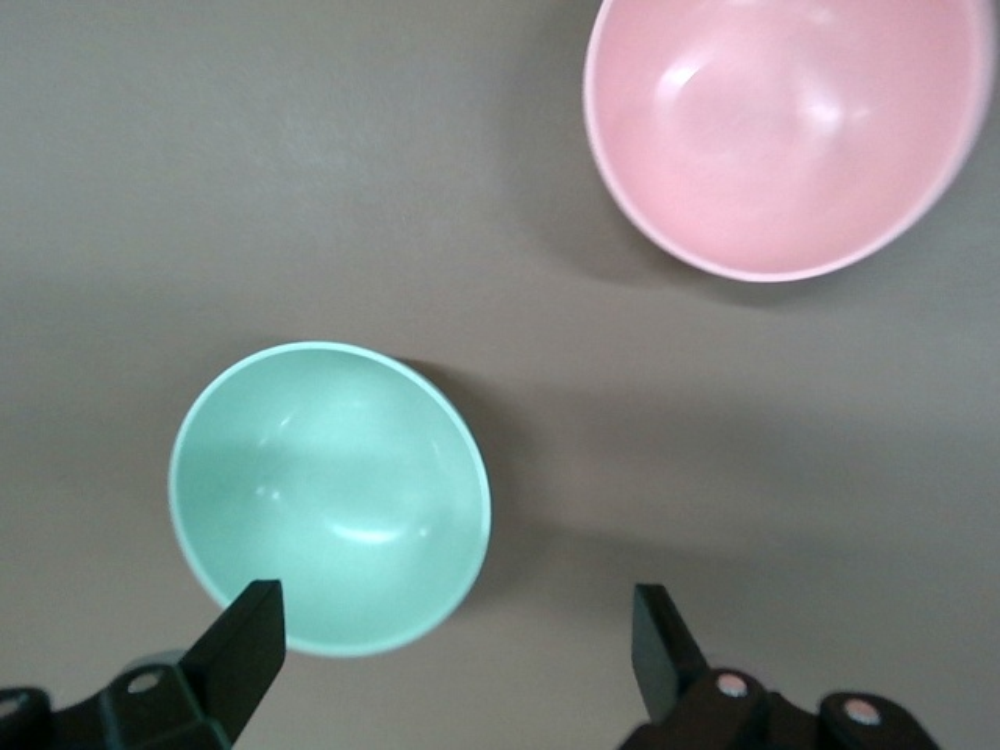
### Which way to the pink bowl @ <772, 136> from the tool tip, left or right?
Right, judging by the image.

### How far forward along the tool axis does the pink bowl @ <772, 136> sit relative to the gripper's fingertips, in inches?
About 4.1 in.

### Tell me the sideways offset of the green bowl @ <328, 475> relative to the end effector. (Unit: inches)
Just about 2.9 in left.

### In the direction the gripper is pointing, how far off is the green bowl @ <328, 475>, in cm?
Still 13.6 cm.

